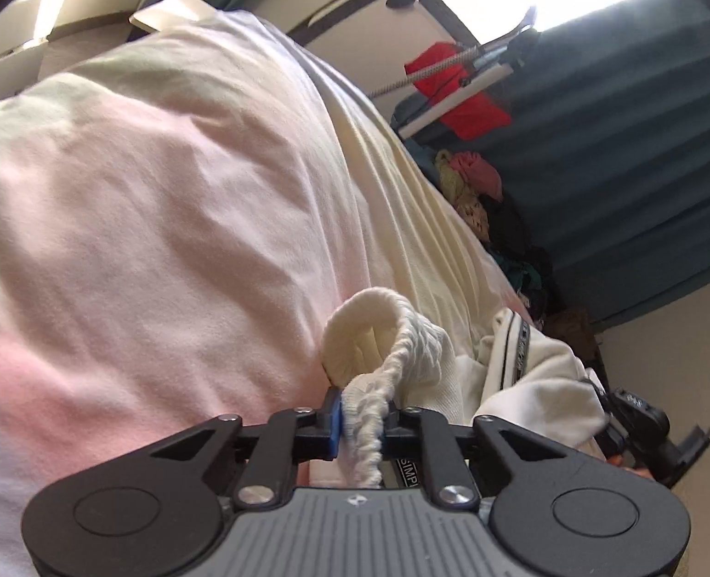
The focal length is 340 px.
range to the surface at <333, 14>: 0.611 meters
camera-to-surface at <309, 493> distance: 0.059 meters
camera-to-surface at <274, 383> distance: 0.175 meters
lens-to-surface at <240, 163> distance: 0.208 meters
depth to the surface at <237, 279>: 0.181 meters
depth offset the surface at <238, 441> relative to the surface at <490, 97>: -0.847 meters
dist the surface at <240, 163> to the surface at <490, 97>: 1.041 meters
